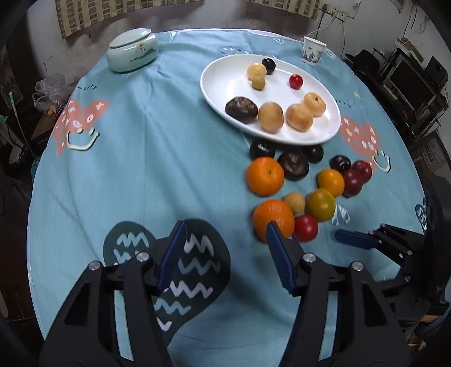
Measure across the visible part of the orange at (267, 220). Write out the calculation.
Physical span ≈ 4.1 cm
Edges: (253, 223), (293, 215)
Span in pixels = √((293 − 253)² + (223 − 215)²) = 41 px
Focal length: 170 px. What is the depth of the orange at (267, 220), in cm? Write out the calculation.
Distance from the camera = focal length × physical span / span in pixels = 170 × 4.1 / 41 = 17.0 cm
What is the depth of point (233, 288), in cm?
15.5
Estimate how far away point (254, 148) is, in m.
0.212
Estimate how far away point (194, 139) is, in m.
0.231
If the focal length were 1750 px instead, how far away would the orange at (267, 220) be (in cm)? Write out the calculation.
Distance from the camera = focal length × physical span / span in pixels = 1750 × 4.1 / 41 = 175.0 cm
